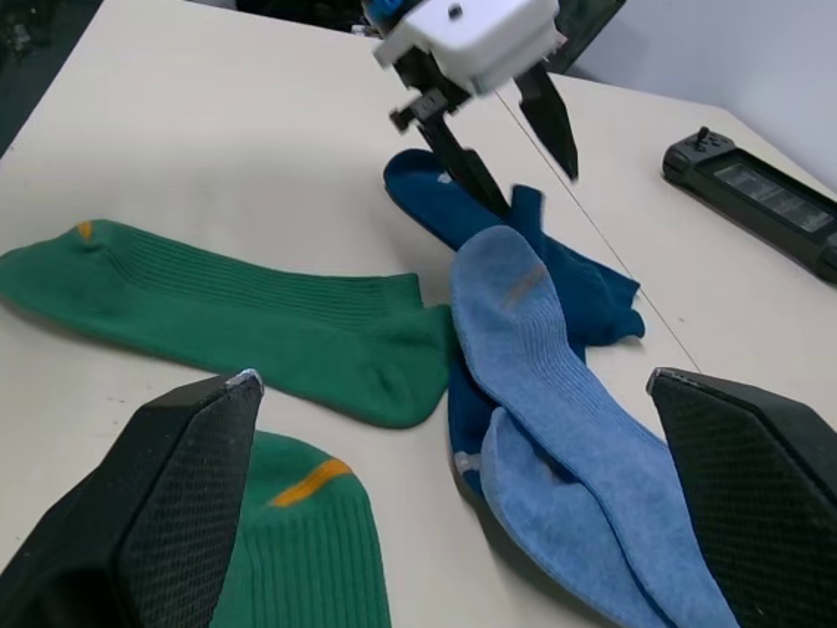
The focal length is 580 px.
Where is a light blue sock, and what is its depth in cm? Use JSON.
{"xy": [506, 305], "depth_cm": 30.0}
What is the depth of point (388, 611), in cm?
19.0
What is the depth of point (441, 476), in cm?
23.9
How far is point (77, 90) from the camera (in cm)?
39.8
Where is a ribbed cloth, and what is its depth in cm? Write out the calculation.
Position in the image: (351, 345)
Endpoints: (48, 240), (447, 366)
Size in pixels = sqrt((447 - 48)^2 + (366 - 240)^2) = 418 px
Real size: about 20.0 cm
Depth = focal length * real size / size in pixels = 580 * 20.0 / 418 = 27.8 cm
